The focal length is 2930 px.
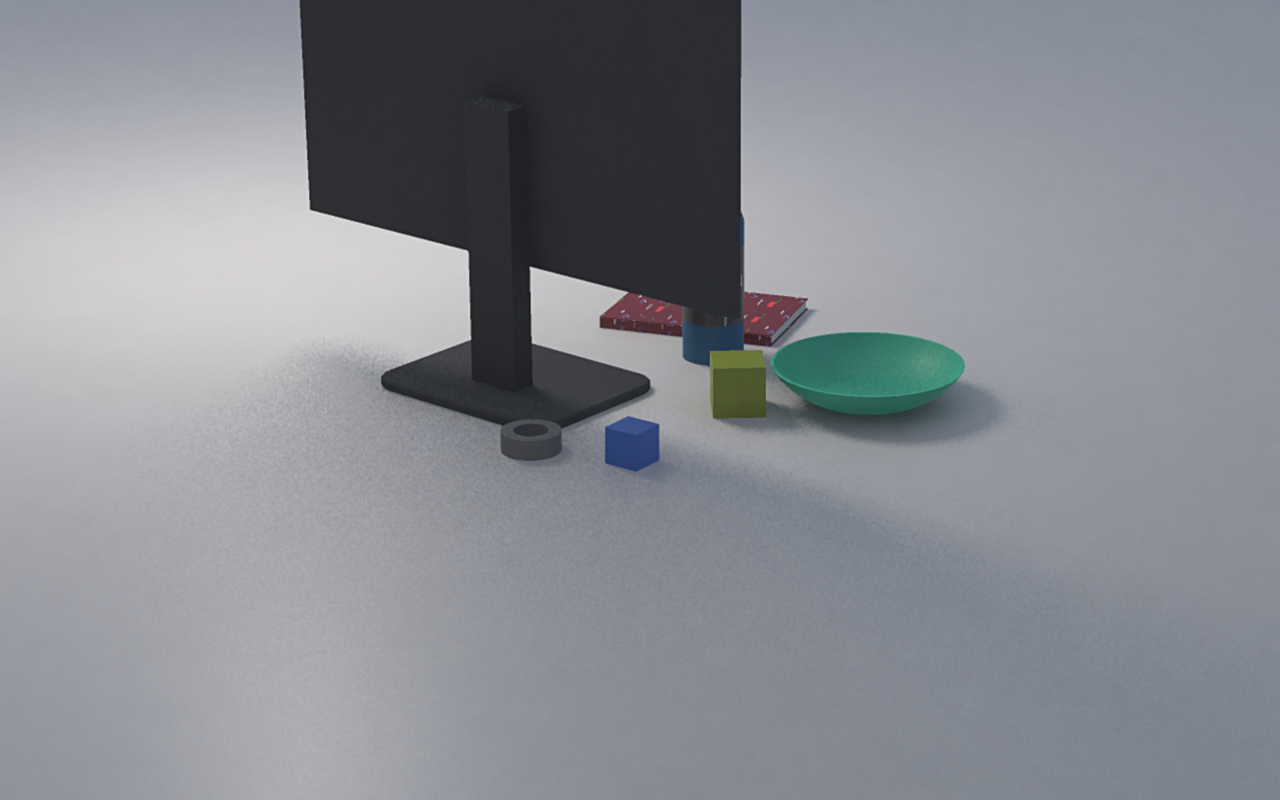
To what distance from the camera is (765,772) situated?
2.04 m

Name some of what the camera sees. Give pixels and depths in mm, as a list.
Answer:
- bowl [867, 371]: 2792 mm

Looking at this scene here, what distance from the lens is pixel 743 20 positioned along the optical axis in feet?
13.84

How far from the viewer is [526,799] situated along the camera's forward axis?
2.01 m

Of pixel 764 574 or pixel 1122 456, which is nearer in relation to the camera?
pixel 764 574

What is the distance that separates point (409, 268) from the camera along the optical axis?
3.13 meters

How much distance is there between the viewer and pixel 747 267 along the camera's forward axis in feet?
10.25

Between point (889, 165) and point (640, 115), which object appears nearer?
point (640, 115)

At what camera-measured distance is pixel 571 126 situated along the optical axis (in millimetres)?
2636

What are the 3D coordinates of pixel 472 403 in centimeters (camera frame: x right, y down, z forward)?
(-15.5, 0.3, 271.2)

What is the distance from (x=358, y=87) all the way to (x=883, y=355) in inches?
22.21

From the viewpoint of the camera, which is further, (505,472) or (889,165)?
(889,165)

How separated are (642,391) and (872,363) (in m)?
0.23

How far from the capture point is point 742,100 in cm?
379.0

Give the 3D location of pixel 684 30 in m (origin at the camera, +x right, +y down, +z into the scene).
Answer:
(0.038, -0.318, 2.518)

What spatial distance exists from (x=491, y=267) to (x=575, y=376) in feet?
0.47

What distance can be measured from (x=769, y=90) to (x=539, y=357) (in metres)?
1.10

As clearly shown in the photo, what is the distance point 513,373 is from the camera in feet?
8.97
